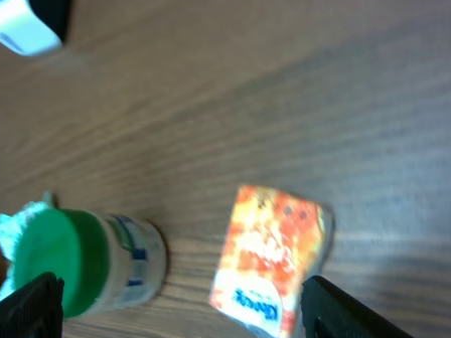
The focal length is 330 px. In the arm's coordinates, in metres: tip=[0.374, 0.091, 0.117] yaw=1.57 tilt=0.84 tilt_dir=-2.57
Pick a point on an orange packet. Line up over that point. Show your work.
Orange packet: pixel (268, 259)
Spot straight below the gripper: (282, 275)
Offset right in the image ≈ -0.008 m
Offset up in the image ≈ 0.008 m
Image right, in the arm's axes = (cos(yaw), sin(yaw)) = (cos(1.57), sin(1.57)) = (0.001, 1.000)
Image up, in the arm's axes = (-sin(yaw), cos(yaw)) = (-1.000, 0.001)
Move = offset right × image right + offset up × image up = -0.008 × (0.001, 1.000) + 0.008 × (-1.000, 0.001) = (-0.008, -0.008) m
New position = tip + move = (0.374, 0.091) + (-0.008, -0.008) = (0.366, 0.083) m
Length of the move = √((-0.008)² + (-0.008)²) = 0.011 m
Lined up before moving (within 0.02 m)? 0.011 < 0.02, so yes
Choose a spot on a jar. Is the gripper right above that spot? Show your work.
Jar: pixel (89, 264)
Spot straight below the gripper: (282, 275)
Offset right in the image ≈ -0.094 m
Offset up in the image ≈ 0.005 m
Image right, in the arm's axes = (cos(yaw), sin(yaw)) = (cos(1.57), sin(1.57)) = (0.001, 1.000)
Image up, in the arm's axes = (-sin(yaw), cos(yaw)) = (-1.000, 0.001)
Move = offset right × image right + offset up × image up = -0.094 × (0.001, 1.000) + 0.005 × (-1.000, 0.001) = (-0.005, -0.094) m
New position = tip + move = (0.374, 0.091) + (-0.005, -0.094) = (0.369, -0.003) m
Length of the move = √((-0.005)² + (-0.094)²) = 0.094 m
Lined up (within 0.02 m)? 0.094 ≥ 0.02, so no
